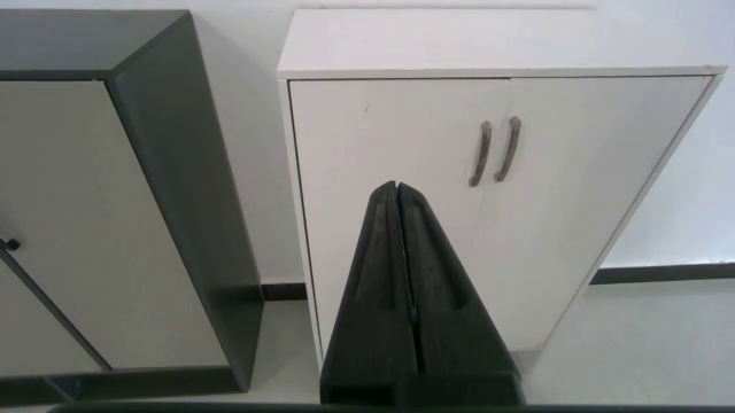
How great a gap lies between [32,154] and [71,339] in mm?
413

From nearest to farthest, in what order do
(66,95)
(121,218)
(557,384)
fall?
(66,95) < (121,218) < (557,384)

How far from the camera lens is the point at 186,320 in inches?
25.54

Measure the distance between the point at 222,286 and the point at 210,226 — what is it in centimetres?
12.7

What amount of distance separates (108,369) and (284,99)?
706 mm

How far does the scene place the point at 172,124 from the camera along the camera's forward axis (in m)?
0.51

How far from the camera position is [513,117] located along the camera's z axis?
42.9cm

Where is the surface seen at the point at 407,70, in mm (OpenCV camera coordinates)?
(43, -143, 385)

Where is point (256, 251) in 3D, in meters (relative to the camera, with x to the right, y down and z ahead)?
(-0.266, 0.100, 0.930)

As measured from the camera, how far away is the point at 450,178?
1.571 ft

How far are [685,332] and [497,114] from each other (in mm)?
1023

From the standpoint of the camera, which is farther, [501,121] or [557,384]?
[557,384]

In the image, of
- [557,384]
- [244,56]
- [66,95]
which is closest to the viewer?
[66,95]

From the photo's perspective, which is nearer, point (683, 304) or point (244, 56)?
point (244, 56)

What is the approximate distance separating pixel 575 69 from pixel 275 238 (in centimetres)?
70.3

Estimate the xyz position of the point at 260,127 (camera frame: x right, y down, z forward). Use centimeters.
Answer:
(-19.9, -15.7, 71.8)

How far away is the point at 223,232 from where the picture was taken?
2.351 ft

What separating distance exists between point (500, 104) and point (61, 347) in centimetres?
84.0

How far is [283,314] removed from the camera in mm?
1014

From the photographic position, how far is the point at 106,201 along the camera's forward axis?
1.541 feet

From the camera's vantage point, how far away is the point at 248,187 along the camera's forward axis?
2.628 ft

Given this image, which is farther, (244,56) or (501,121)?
(244,56)

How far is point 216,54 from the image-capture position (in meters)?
0.63
